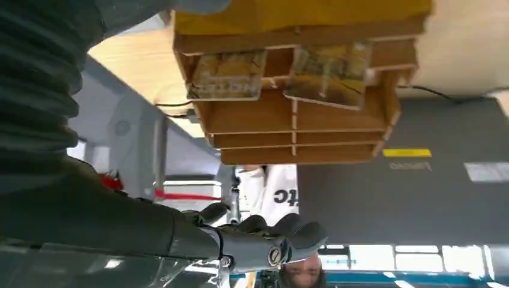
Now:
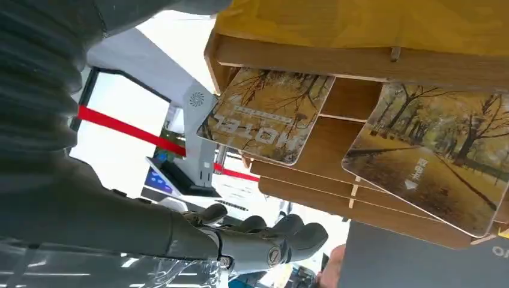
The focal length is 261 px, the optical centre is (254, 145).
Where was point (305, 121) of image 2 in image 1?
[257, 75]
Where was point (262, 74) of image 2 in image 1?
[218, 57]
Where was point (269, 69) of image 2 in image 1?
[221, 52]
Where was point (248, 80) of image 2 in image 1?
[209, 61]
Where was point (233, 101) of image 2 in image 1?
[204, 75]
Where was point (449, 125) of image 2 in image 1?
[333, 62]
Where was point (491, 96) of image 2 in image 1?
[352, 45]
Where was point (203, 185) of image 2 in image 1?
hidden
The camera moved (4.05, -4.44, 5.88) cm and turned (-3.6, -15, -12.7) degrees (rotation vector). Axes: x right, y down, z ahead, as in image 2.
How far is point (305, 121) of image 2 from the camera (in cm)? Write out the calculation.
Same point in image 1: (257, 75)
Lens distortion: small
Without the rotation = (257, 75) rotated by (3.6, 15, 12.7) degrees = (346, 64)
Parallax in y = 64 − 121 = -57 px
Pixels from centre = 64 − 145 = -81 px
Depth = (focal length × move down − pixels from centre × move ahead) / parallax = (261 × (-4.44) − (-81) × 5.88) / (-57) = (-1158.84 − (-476.28)) / (-57) = -682.56 / (-57) = 12.0 cm
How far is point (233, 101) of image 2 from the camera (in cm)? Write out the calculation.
Same point in image 1: (204, 75)
Lens distortion: small
Without the rotation = (204, 75) rotated by (3.6, 15, 12.7) degrees = (291, 56)
Parallax in x = 291 − 233 = 58 px
Pixels from centre = 291 − 254 = 37 px
Depth = (focal length × move right − pixels from centre × move ahead) / parallax = (261 × 4.05 − 37 × 5.88) / 58 = (1057.05 − 217.56) / 58 = 839.49 / 58 = 14.5 cm
